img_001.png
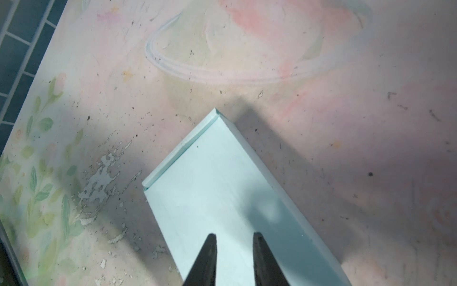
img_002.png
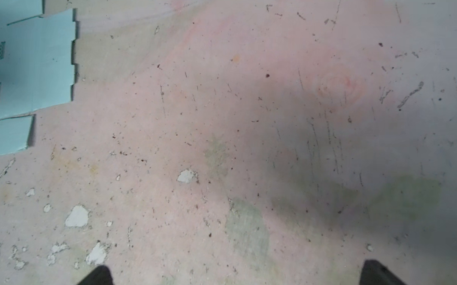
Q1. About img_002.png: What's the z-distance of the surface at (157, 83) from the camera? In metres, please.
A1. 0.237

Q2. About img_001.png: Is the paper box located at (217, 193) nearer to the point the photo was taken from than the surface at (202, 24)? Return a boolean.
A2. true

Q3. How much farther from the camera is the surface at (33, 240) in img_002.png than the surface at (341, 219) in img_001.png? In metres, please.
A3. 0.096

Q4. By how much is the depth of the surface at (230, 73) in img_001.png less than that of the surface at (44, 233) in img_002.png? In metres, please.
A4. 0.041

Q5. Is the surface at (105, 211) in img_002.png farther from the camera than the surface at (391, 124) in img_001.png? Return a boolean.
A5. true

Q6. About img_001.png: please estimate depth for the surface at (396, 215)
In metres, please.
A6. 0.123

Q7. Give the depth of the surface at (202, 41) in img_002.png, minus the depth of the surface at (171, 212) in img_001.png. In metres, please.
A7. 0.092

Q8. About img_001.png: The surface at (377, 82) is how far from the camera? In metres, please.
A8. 0.138

